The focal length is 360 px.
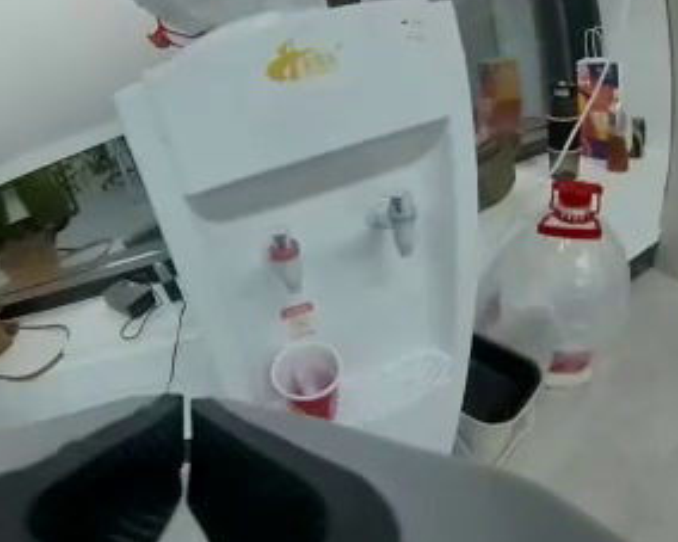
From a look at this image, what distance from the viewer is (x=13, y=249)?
2.675 feet

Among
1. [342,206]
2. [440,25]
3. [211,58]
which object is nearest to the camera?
[211,58]

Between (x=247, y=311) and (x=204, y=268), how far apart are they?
7.9 cm

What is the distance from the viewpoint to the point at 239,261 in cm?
34.1

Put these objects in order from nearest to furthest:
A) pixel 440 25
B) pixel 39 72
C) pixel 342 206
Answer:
pixel 440 25, pixel 342 206, pixel 39 72

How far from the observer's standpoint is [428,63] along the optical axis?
29.3 cm

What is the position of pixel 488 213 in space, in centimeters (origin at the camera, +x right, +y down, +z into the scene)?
(37.6, -13.3, 95.2)

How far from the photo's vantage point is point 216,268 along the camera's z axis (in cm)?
32.0

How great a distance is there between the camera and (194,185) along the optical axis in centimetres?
26.1

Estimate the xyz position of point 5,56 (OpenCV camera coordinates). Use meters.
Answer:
(-0.753, -0.528, 0.514)

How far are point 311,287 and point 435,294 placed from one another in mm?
147

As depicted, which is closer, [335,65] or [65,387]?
[335,65]

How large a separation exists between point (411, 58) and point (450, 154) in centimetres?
9.7

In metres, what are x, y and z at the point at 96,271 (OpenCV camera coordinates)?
(-0.667, 0.016, 0.860)

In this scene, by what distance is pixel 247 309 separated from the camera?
1.191 ft

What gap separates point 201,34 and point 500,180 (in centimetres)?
84.3

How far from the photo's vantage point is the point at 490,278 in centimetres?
85.9

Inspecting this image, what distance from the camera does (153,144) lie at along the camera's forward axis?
236mm

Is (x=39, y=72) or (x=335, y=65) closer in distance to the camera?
(x=335, y=65)

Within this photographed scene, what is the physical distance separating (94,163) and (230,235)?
806mm

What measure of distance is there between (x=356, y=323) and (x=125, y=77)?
77.2 centimetres

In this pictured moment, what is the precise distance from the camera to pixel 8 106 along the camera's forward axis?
57.0 cm
